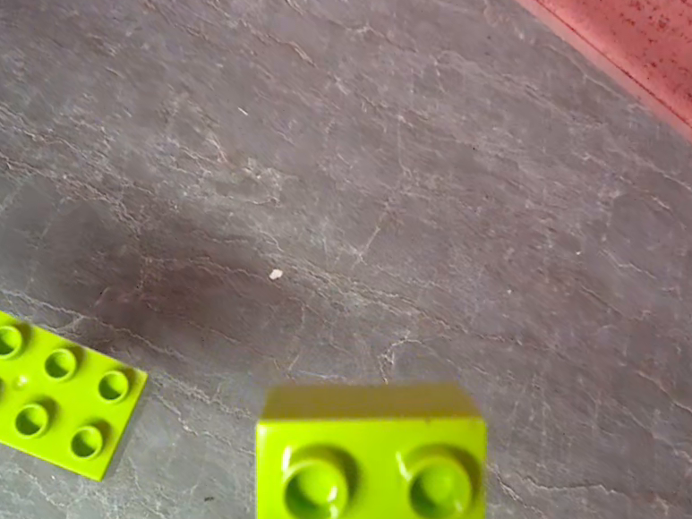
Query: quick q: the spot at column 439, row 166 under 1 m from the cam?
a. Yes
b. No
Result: a
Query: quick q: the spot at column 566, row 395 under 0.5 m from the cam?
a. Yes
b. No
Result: a
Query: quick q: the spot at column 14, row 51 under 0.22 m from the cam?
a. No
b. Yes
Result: a
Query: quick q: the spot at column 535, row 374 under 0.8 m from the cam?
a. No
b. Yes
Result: b
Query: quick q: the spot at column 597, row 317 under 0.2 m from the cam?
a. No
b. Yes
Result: a
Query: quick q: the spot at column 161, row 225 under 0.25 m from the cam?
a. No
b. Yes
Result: a
